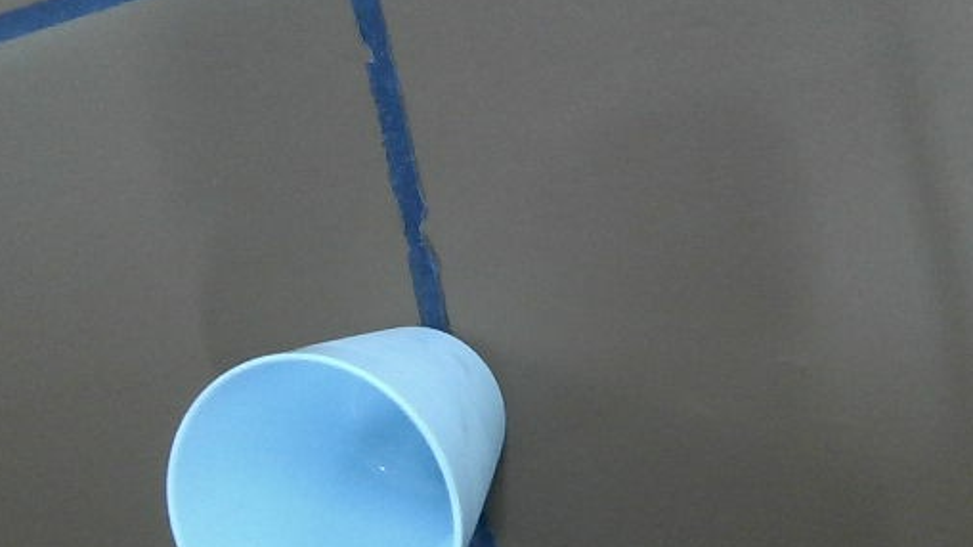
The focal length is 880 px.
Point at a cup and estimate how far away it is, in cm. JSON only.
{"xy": [329, 473], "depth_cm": 27.1}
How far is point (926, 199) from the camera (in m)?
0.24
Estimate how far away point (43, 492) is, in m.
0.33
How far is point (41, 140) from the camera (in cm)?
31.9
